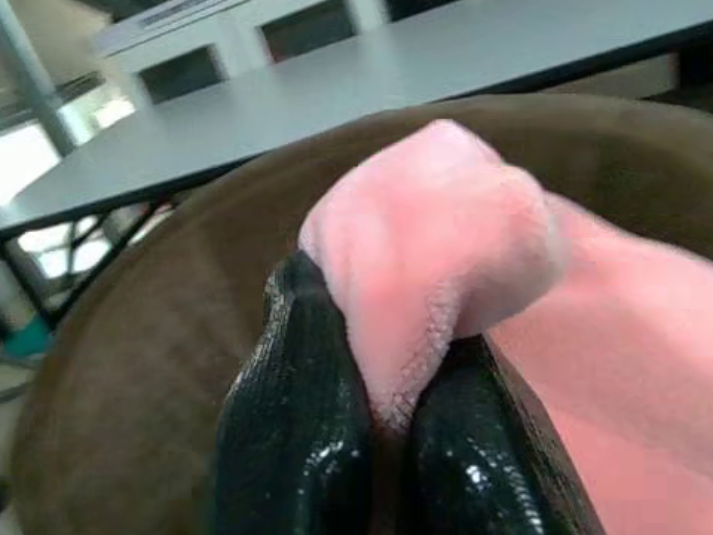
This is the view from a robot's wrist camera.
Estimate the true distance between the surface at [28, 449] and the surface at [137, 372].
About 13.1 cm.
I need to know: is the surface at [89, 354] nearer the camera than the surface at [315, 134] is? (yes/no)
Yes.
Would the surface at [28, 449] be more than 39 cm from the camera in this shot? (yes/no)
Yes.
